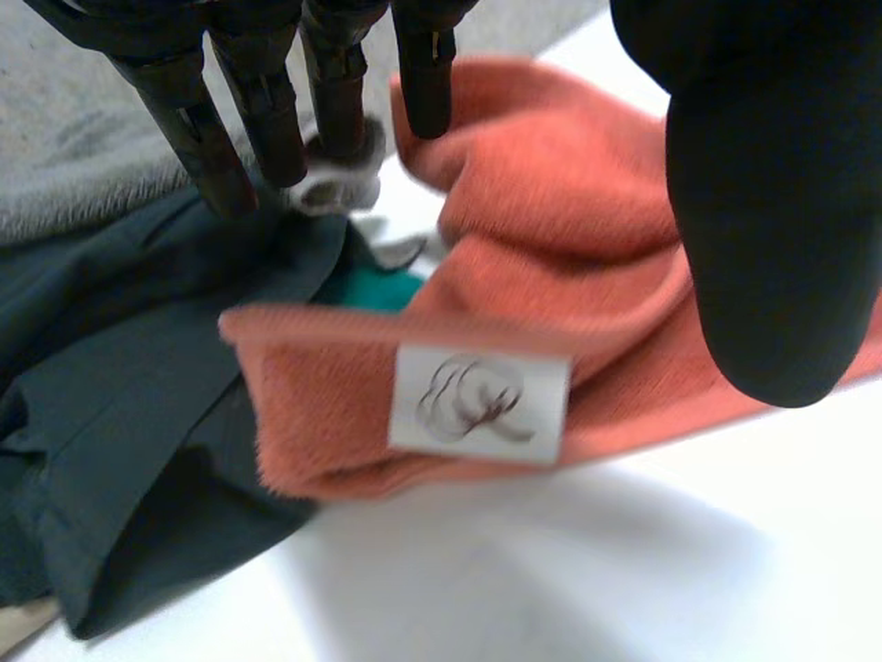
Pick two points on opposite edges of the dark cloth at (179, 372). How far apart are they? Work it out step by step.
Actual size ~ 15.6 cm
Opposite edges: (179, 192), (179, 589)
Apparent size = 589 - 192 = 397 px
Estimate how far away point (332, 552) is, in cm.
18.3
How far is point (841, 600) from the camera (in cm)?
11.1
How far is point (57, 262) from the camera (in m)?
0.222
